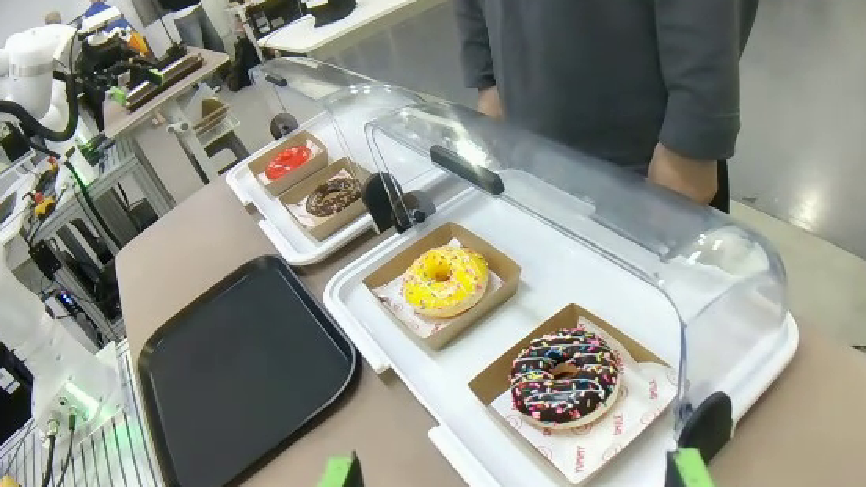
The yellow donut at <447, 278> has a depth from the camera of 60.3 centimetres.
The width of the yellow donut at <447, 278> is 8.9 centimetres.
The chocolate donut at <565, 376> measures 9.1 centimetres across.
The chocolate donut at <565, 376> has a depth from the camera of 45.6 centimetres.
